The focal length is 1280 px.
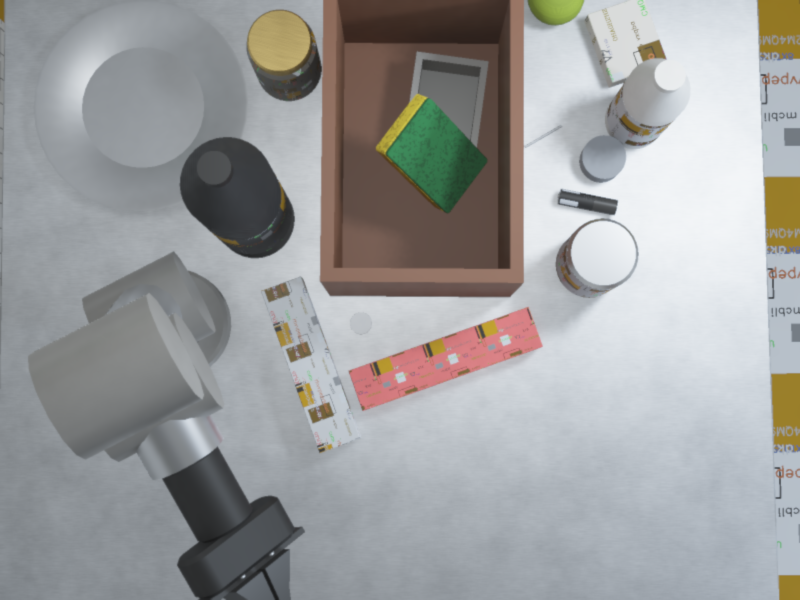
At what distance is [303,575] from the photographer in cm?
139.7

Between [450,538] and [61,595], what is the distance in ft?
1.41

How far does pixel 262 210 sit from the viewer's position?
1.19 m

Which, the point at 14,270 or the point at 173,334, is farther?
the point at 14,270

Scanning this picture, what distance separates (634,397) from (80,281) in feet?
2.06

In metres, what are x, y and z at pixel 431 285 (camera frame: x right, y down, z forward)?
(0.032, -0.015, 1.286)

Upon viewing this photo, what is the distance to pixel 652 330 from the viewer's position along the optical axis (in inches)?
55.79

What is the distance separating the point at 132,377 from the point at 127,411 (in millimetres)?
27

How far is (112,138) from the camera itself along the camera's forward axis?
1.43 metres

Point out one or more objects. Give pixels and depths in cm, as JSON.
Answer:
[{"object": "battery", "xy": [587, 202], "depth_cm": 141.1}, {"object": "sponge", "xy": [432, 153], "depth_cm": 132.0}]

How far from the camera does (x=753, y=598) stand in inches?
54.82

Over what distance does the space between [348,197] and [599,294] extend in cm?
29.7

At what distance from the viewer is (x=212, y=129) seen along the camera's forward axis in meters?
1.43

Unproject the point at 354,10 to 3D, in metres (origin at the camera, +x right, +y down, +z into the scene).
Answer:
(-0.047, -0.300, 1.323)

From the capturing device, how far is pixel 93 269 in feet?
4.68

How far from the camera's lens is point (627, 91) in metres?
1.30

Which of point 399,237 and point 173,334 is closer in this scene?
point 173,334
